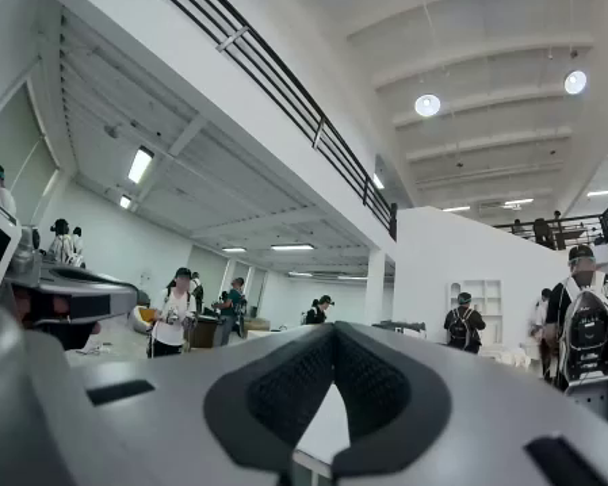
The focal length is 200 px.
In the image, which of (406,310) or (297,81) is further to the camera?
(406,310)

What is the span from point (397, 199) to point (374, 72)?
14.646ft

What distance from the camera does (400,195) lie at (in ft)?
21.956

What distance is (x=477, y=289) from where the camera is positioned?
3.069 meters

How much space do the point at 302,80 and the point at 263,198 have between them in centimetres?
201.3

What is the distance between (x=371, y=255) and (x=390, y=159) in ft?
9.477

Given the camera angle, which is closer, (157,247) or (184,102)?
(184,102)

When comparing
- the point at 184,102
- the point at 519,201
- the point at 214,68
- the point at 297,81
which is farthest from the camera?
the point at 519,201

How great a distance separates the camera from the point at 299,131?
2291 mm

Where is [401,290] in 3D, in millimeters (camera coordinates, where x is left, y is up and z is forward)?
(-2107, -1080, 4145)

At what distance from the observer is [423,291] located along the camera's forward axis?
380.4 centimetres

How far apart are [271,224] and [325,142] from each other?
187.3 centimetres

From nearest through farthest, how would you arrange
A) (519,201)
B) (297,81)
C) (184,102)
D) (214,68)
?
(214,68) < (184,102) < (297,81) < (519,201)

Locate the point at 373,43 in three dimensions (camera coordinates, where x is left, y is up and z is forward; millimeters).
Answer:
(-1425, 4495, 3207)

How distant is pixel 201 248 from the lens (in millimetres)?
7226

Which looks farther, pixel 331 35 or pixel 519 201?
pixel 519 201

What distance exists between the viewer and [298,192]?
2940mm

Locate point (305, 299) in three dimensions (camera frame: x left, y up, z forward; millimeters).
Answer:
(-31, -2441, 8715)

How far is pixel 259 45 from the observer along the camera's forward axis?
1880 millimetres

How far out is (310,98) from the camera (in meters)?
2.496

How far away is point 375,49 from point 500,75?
3251 millimetres

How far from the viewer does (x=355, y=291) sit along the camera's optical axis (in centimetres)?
767.0

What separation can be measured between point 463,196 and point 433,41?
6661mm
